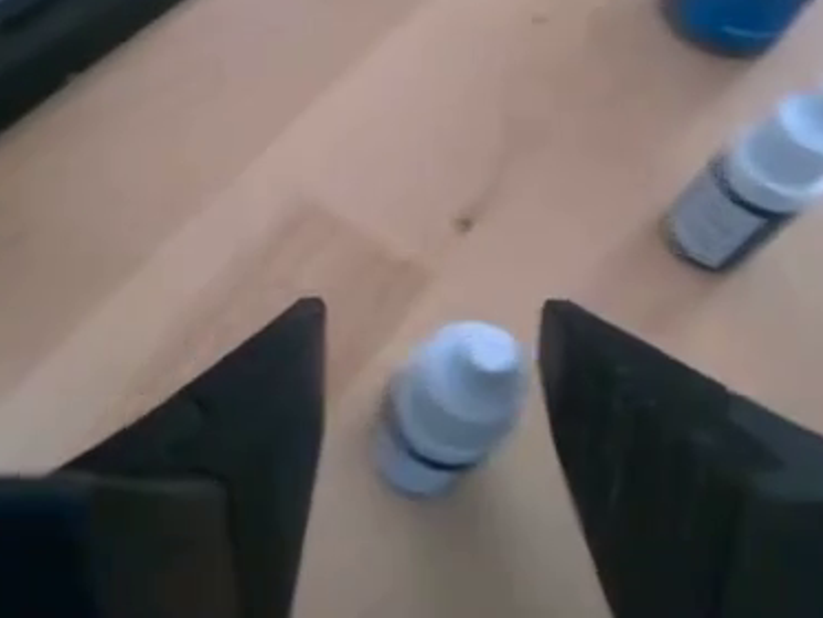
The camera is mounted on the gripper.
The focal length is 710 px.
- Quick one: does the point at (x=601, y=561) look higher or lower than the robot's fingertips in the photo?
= lower
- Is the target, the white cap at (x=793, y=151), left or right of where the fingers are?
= right
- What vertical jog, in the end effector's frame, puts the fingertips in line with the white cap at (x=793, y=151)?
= up by 1.0 inches
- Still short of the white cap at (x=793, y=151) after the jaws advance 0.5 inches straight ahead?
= yes
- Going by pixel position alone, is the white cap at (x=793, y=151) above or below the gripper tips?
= above
